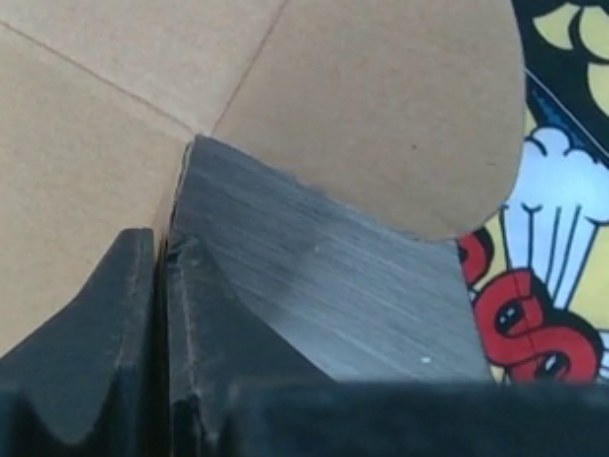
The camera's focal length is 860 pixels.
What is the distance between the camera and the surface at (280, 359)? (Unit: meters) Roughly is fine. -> I'd estimate 0.09 m.
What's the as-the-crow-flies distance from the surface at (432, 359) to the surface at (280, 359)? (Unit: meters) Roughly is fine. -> Just about 0.23 m.
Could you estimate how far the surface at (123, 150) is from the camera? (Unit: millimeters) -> 161 mm from the camera.
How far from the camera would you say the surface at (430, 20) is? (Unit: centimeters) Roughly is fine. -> Estimated at 15 cm.
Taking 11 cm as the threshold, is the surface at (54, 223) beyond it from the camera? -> Yep
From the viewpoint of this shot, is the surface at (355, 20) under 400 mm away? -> Yep
